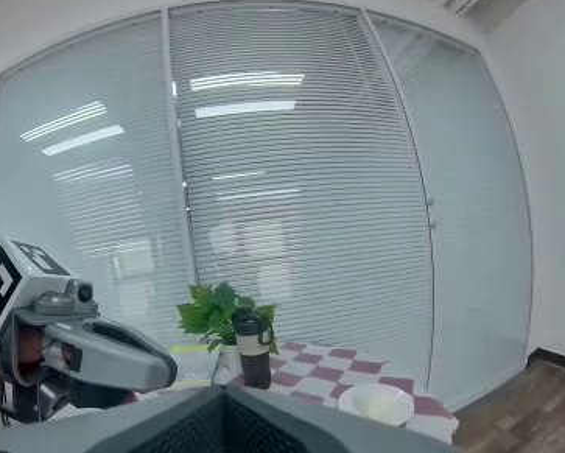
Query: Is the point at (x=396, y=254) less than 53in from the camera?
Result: Yes.
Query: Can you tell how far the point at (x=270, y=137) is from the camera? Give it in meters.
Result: 0.997m.
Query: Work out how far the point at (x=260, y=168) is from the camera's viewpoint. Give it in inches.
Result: 38.1in.
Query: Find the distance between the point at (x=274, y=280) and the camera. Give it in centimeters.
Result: 91.6cm.
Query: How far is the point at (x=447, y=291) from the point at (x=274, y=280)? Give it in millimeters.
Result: 896mm.
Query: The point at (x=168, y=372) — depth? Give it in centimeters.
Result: 13.0cm.
